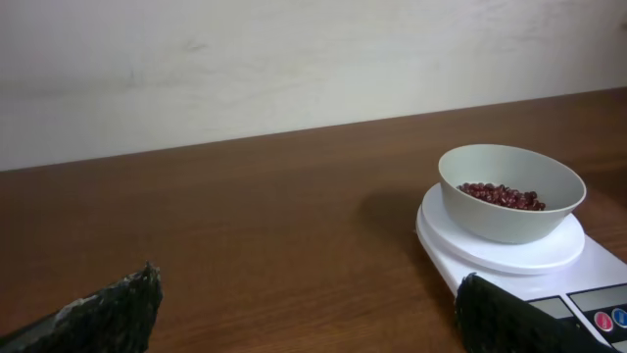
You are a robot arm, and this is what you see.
**What's the sideways correction so the jaws line up with the scale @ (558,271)? A rough figure will do. Reply in plain English.**
The arm's lateral step to align the jaws with the scale is 21 centimeters right.

**Which way should I jog the tool to line it up with the bowl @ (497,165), left or right? Reply in plain English.**
From the hand's current position, the bowl is to the right.

**Along the gripper's forward direction, how far do the fingertips have left to the bowl? A rough figure will do. Reply in plain English.**
The axial distance from the jaws to the bowl is 24 centimeters.

**The scale is how far from the camera? A rough figure will do. Reply in plain English.**
The depth of the scale is 27 centimeters.

